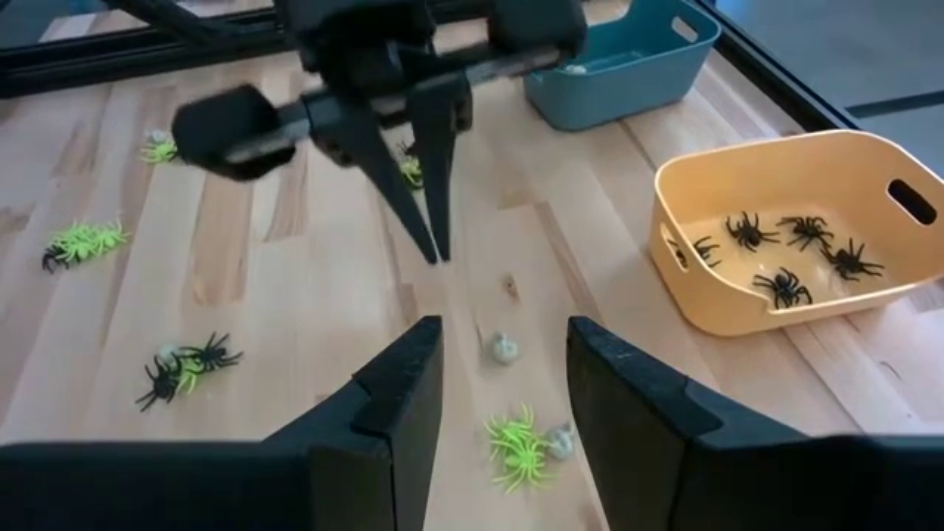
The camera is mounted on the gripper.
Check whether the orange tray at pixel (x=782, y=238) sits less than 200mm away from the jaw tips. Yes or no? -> No.
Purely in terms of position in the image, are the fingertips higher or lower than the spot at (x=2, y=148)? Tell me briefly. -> The fingertips are lower in the image.
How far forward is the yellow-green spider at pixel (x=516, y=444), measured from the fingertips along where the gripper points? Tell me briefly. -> 100mm from the fingertips.
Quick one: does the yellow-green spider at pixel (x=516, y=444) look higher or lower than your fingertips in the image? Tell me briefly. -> In the image, the yellow-green spider at pixel (x=516, y=444) appears lower than the fingertips.
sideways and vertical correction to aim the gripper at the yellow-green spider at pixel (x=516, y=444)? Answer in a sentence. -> Move 13mm to the right and 118mm down to align with the yellow-green spider at pixel (x=516, y=444).
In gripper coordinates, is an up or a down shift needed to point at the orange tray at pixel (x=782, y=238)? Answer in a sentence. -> For pointing at the orange tray at pixel (x=782, y=238), the required vertical shift in the gripper frame is down.
